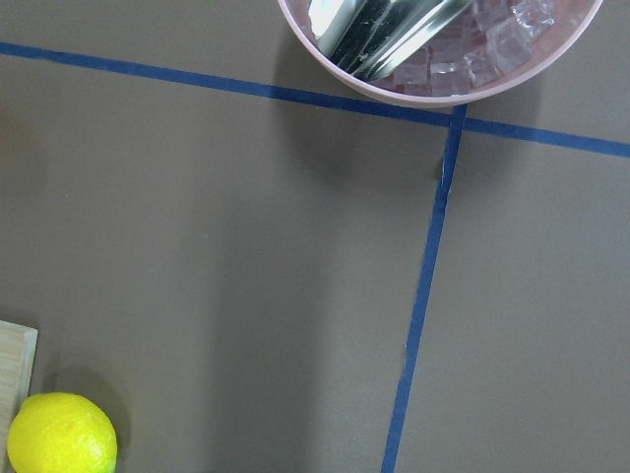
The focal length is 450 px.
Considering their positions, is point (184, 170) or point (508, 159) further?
point (184, 170)

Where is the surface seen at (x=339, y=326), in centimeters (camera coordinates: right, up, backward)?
(1.8, -7.3, -36.1)

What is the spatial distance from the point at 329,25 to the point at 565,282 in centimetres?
25.3

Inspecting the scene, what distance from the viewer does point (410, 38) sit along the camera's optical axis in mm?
280

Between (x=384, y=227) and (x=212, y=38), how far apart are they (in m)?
0.21

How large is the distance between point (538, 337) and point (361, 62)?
0.24 meters

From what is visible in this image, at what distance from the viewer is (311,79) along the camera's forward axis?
36.1 centimetres

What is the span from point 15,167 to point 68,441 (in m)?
0.23

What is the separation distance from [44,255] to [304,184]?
229 millimetres

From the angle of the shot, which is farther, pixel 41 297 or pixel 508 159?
pixel 41 297

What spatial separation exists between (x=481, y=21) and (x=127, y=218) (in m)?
0.30

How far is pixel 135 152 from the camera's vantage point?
0.38 m

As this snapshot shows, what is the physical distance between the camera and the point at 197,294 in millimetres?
372

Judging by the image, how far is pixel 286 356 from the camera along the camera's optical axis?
1.198 ft

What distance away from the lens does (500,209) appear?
34.8 centimetres

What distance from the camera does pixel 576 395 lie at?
34.4 centimetres

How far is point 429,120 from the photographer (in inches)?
13.87

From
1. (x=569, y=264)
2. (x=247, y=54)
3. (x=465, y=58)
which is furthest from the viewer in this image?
(x=247, y=54)

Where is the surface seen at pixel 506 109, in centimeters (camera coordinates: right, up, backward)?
(14.5, 9.5, -34.7)

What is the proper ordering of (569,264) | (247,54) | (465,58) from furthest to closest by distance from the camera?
(247,54)
(569,264)
(465,58)

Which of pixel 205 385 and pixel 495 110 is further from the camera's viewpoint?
pixel 205 385

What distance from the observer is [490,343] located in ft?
1.15

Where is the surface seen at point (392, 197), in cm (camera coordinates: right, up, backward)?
(5.9, 2.9, -35.6)
